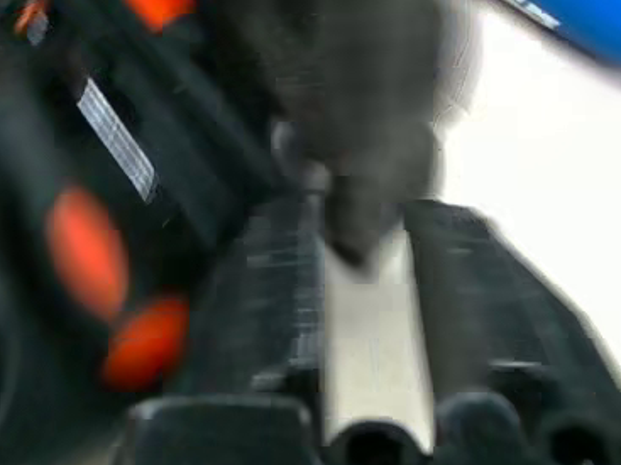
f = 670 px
| viewer distance to point column 611, row 159 | 12.7 inches. |
| 3D dist point column 247, row 344 to point column 611, row 159 | 11.6 inches. |
| point column 82, row 232 camera range | 5.9 inches. |
| z offset point column 21, row 34 from point column 280, row 376 | 4.0 inches. |
| sensor-to-point column 247, row 344 distance | 3.0 inches. |
| estimated depth of point column 588, row 455 | 2.6 inches. |
| viewer distance to point column 290, row 371 | 2.9 inches. |
